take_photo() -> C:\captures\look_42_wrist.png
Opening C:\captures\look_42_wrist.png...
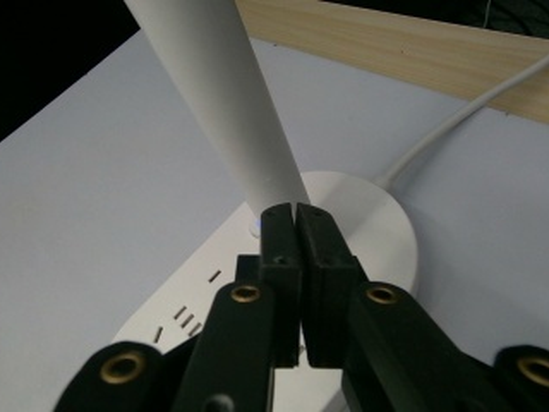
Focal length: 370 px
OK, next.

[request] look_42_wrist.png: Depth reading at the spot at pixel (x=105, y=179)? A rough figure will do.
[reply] 304mm.
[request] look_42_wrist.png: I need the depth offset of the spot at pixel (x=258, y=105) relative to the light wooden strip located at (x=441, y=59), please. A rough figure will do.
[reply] -190mm.
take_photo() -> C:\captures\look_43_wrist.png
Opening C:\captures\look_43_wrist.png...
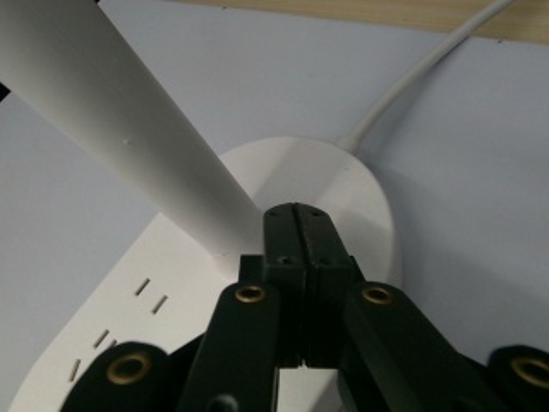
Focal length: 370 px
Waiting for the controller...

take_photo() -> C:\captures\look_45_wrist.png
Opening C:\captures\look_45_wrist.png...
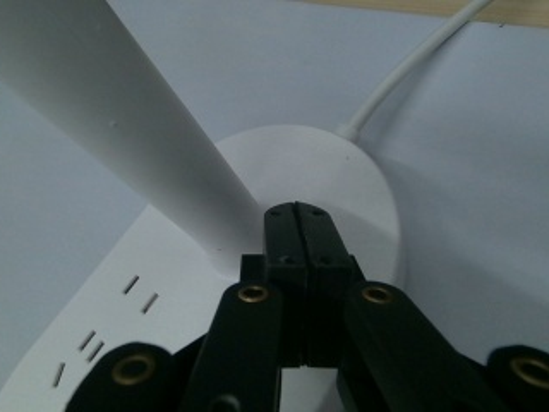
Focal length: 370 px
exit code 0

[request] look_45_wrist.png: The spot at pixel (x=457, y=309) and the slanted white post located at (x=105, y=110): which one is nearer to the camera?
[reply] The slanted white post located at (x=105, y=110).
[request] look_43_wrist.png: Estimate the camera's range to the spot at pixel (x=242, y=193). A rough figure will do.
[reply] 107mm.
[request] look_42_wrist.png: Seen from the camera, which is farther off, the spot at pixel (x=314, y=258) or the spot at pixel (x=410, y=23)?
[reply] The spot at pixel (x=410, y=23).
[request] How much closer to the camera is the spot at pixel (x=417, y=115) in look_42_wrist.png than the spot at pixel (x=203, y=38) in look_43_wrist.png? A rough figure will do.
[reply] 37mm.
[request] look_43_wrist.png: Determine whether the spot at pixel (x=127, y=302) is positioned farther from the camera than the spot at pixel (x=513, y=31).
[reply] Nope.
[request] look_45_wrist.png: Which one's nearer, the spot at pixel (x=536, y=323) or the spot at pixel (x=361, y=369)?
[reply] The spot at pixel (x=361, y=369).
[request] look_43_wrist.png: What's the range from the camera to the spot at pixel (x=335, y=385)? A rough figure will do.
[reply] 107mm.
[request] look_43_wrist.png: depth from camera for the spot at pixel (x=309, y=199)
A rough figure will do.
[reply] 137mm.
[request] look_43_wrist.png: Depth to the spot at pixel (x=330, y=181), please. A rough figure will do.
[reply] 138mm.
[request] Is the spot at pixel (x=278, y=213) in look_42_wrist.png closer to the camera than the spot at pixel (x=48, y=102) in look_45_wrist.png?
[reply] Nope.
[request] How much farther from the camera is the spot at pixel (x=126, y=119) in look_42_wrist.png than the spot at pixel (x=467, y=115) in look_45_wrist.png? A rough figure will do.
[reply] 188mm.
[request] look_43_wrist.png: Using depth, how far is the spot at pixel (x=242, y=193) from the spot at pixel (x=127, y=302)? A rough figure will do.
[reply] 72mm.
